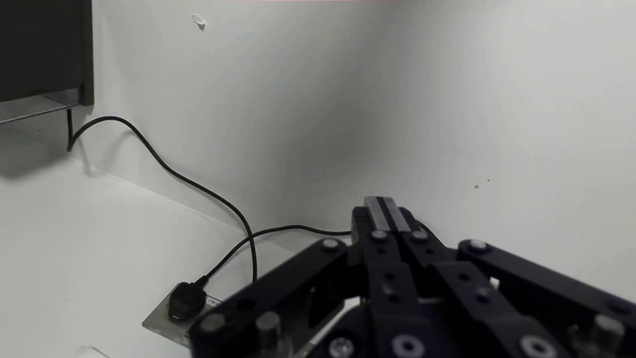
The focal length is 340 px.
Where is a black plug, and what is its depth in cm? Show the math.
Position in the image: (186, 302)
Edge pixels: (185, 320), (189, 283)
Span in pixels = √((189 − 185)² + (320 − 283)²) = 37 px
Actual span ≈ 5.0 cm
Distance = focal length × actual span ÷ span in pixels = 340 × 5.0 ÷ 37 = 45.9 cm
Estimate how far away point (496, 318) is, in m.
0.08
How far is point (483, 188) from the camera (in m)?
0.51
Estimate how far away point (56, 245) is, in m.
0.52
